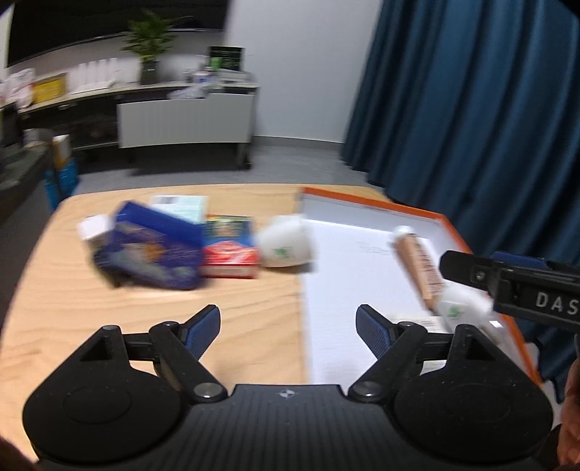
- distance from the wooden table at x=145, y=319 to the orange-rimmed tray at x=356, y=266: 244 millimeters.
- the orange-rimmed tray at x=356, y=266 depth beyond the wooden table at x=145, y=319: 104 millimeters.
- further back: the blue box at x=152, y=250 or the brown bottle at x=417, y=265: The brown bottle.
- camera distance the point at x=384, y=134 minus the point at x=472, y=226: 413 millimeters.
